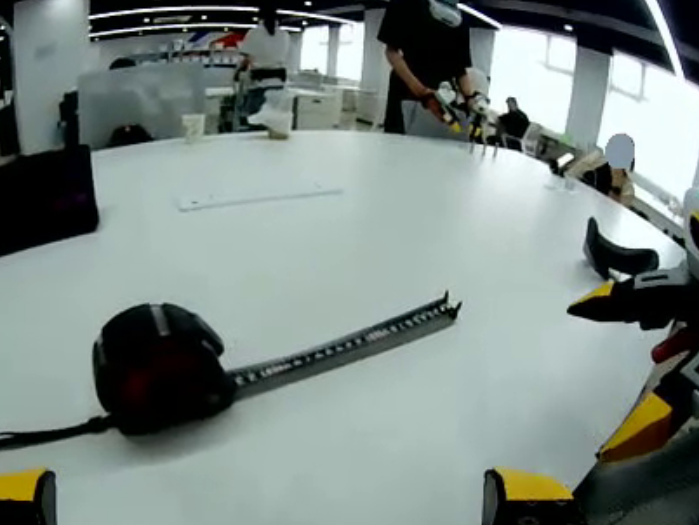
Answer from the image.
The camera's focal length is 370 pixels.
> Depth estimate for the spot at (106, 418), please. (Unit: cm)
20.4 centimetres
> Depth estimate for the case located at (160, 367), please. (Unit: cm)
18.6 centimetres
> Depth estimate for the spot at (345, 418), please. (Unit: cm)
26.1 centimetres
> Depth estimate for the spot at (359, 341), please. (Unit: cm)
32.7 centimetres
